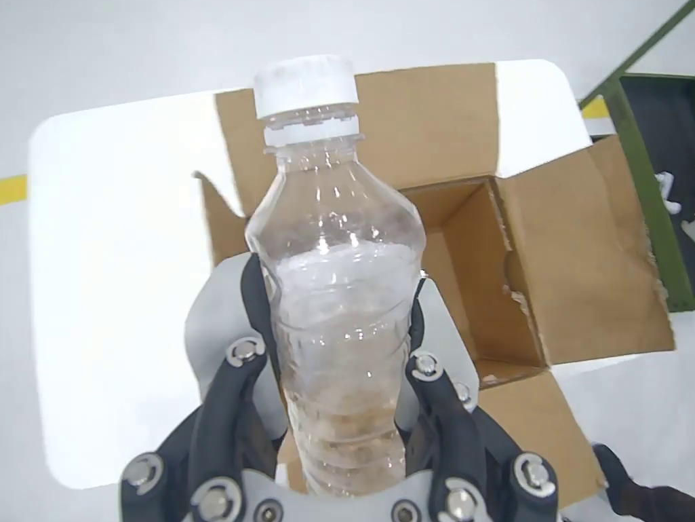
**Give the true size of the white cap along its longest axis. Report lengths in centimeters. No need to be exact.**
Estimated 3 cm.

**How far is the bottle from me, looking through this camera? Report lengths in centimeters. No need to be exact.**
I'd estimate 11 cm.

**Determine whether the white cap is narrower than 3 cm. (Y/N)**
Y

